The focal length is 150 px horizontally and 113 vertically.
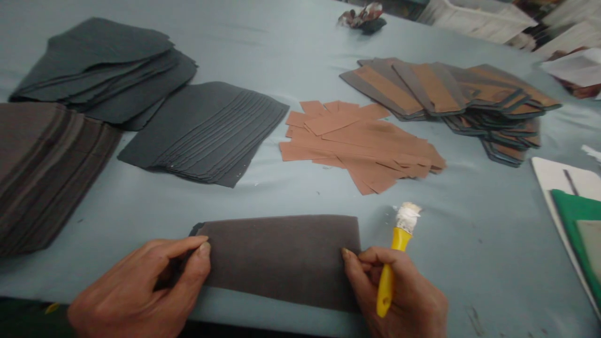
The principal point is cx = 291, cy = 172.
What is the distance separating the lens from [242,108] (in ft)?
0.814

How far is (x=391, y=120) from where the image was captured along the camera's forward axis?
1.103 ft

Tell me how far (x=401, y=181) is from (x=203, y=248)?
316 mm

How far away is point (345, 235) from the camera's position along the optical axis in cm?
20.7

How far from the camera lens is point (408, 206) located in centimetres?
21.1

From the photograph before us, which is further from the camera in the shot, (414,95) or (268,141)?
(414,95)

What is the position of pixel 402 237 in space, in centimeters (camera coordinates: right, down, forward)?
(13.5, 10.6, 18.2)

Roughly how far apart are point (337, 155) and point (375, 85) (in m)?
0.289

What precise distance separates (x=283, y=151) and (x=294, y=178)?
6.6 cm

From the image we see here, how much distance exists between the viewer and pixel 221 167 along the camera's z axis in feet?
0.698

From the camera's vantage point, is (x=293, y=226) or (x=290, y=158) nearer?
(x=293, y=226)

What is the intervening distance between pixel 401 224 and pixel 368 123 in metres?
0.236

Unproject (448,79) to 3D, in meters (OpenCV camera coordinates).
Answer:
(0.387, -0.298, 0.365)

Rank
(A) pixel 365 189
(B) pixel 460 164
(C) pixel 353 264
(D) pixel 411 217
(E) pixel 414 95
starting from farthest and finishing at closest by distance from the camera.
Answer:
(E) pixel 414 95 > (B) pixel 460 164 > (A) pixel 365 189 > (D) pixel 411 217 > (C) pixel 353 264

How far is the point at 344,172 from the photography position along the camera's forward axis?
0.255m

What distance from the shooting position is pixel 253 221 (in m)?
0.201

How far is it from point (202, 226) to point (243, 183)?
0.284 ft

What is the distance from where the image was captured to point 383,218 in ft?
0.755

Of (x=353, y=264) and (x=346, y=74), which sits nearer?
(x=353, y=264)

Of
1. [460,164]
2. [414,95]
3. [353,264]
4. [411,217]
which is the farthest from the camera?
[414,95]

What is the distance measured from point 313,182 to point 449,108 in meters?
0.392

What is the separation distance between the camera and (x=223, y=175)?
0.702 feet

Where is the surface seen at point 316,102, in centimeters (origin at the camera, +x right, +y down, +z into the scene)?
(5.6, -19.6, 32.2)
